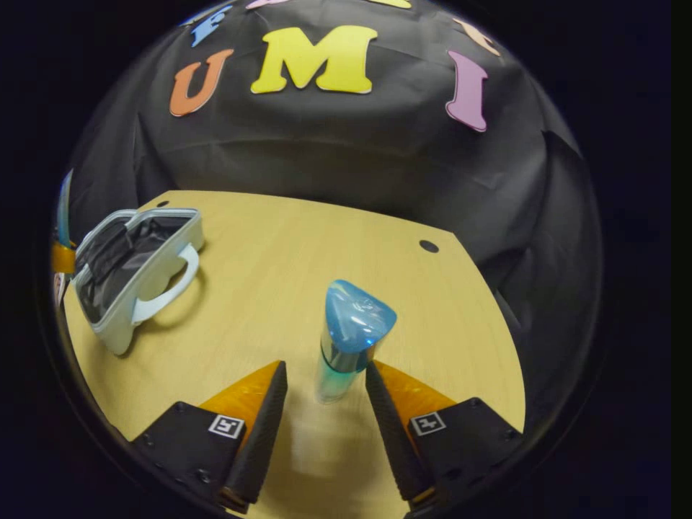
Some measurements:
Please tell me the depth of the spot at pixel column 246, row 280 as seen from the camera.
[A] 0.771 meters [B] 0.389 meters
[B]
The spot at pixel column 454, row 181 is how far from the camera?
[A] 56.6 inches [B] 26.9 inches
[B]
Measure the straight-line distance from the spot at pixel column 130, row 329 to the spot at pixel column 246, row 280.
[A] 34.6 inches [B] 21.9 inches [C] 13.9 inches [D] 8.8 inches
[D]
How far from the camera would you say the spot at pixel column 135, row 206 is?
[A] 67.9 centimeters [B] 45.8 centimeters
[A]
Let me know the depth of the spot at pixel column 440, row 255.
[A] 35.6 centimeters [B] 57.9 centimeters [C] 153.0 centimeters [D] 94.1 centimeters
[B]
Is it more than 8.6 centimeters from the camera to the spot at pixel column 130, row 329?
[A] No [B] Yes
[B]
